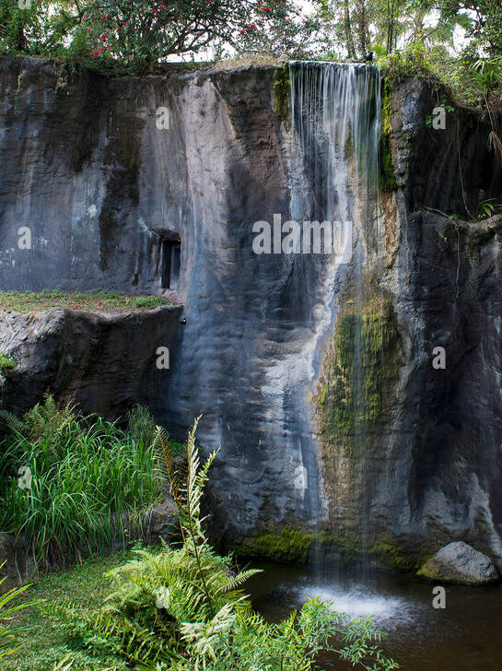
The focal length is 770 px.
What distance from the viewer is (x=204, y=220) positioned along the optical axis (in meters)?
9.22

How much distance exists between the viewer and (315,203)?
28.1 ft

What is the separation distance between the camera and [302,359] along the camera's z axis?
8.72 m

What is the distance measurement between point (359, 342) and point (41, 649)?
4.85m

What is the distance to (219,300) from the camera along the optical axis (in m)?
9.15

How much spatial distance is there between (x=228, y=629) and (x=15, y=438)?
3444mm

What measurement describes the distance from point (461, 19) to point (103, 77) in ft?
19.7

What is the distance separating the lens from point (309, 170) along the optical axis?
850 cm

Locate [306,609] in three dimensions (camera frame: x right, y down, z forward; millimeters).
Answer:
(334, 1607, 4633)

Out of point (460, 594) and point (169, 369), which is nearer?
point (460, 594)

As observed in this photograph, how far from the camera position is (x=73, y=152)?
10096 millimetres

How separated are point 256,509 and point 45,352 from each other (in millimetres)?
3081

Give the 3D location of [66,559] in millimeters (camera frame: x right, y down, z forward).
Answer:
(-1449, 1764, 6335)

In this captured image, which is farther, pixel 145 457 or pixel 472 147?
pixel 472 147

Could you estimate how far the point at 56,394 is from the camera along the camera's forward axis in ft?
26.1

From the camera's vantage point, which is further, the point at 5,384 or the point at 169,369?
the point at 169,369

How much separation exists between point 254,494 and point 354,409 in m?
1.60

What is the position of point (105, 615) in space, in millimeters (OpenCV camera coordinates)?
(-820, 1581, 4556)

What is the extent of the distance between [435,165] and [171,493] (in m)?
4.48

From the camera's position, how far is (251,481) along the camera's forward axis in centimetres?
905

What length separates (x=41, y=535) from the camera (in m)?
6.24
